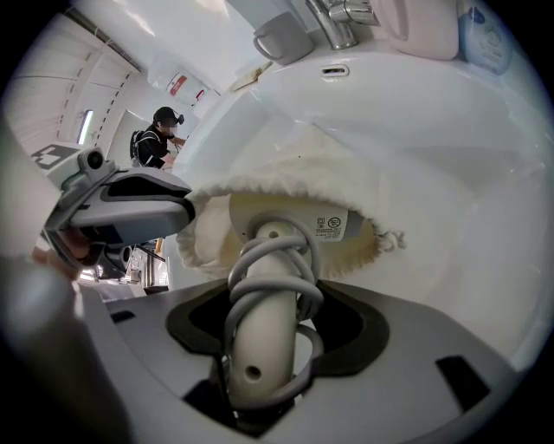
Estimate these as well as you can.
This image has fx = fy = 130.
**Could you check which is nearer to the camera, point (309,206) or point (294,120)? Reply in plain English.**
Point (309,206) is closer.

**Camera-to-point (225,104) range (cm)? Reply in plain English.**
It's 34.8 centimetres away.

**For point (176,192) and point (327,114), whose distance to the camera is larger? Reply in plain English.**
Point (327,114) is farther.

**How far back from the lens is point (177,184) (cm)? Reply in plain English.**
Approximately 9.6 centimetres.

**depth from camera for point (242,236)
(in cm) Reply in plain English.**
Point (242,236) sits about 10.6 centimetres away.

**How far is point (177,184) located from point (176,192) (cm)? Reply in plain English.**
I'd say 1.2 centimetres.

